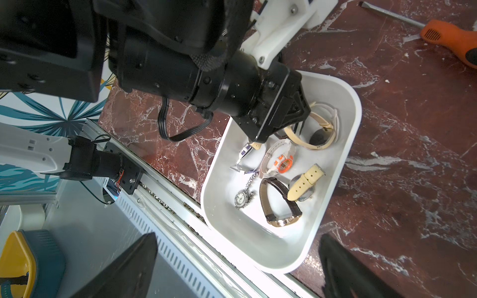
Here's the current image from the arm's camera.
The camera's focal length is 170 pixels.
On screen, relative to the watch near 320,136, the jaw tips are lower.
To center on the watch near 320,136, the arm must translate right.
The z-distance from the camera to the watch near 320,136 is 9.9 inches.
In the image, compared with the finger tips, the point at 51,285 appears lower.
